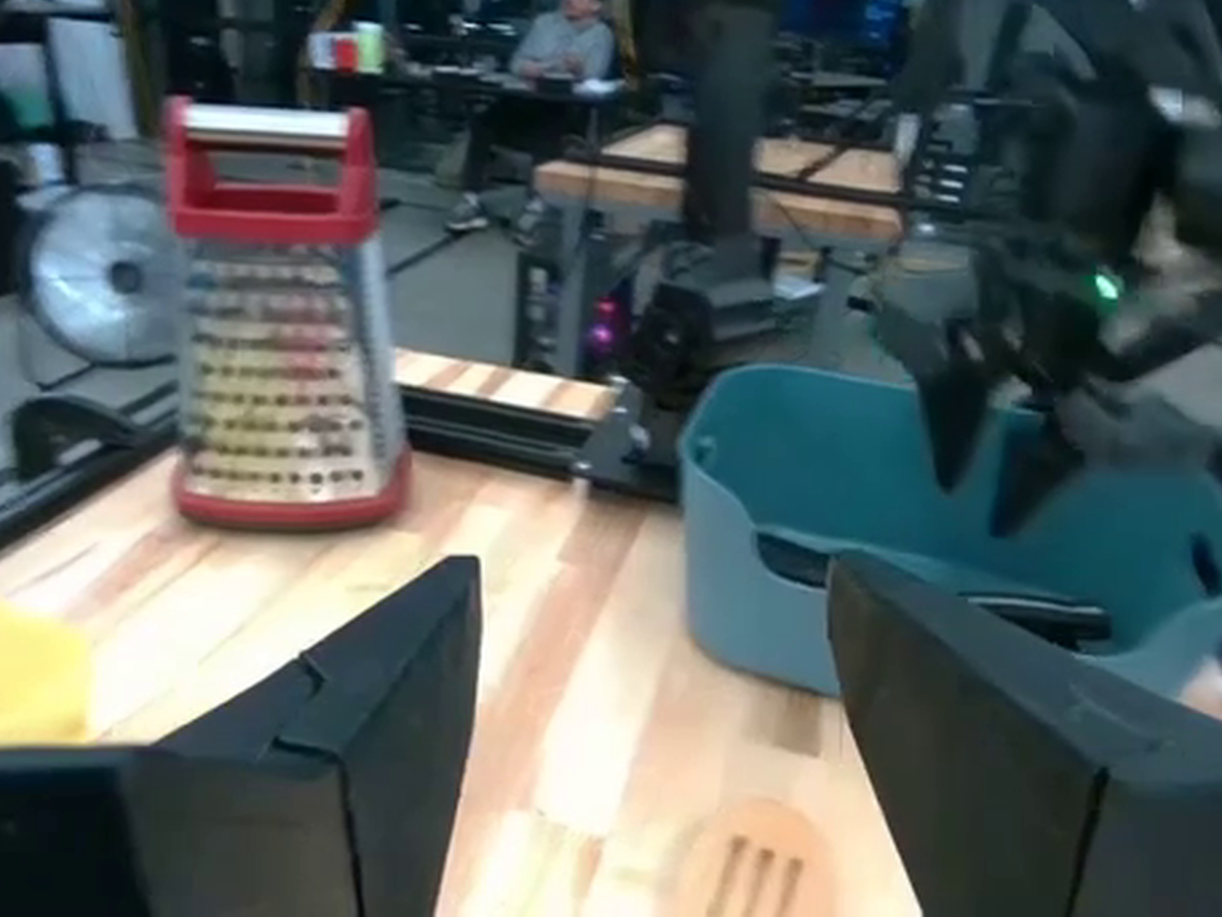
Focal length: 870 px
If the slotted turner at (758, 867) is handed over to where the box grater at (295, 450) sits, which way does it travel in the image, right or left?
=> left
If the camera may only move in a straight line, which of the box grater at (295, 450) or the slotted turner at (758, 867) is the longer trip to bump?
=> the box grater
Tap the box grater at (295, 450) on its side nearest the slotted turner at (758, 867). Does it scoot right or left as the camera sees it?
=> left
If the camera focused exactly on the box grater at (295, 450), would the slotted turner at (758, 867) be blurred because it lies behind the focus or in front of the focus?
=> in front of the focus
